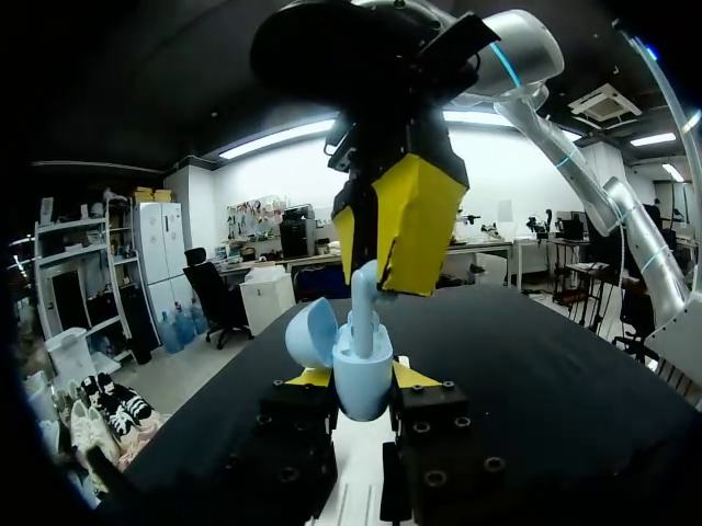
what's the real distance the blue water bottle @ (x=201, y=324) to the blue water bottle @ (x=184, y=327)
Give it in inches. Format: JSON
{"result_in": 11.7}
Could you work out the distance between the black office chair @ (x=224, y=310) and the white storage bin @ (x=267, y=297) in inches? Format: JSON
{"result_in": 22.9}
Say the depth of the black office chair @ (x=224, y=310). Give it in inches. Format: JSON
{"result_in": 84.5}
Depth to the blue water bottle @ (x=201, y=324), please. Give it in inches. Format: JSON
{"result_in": 94.9}
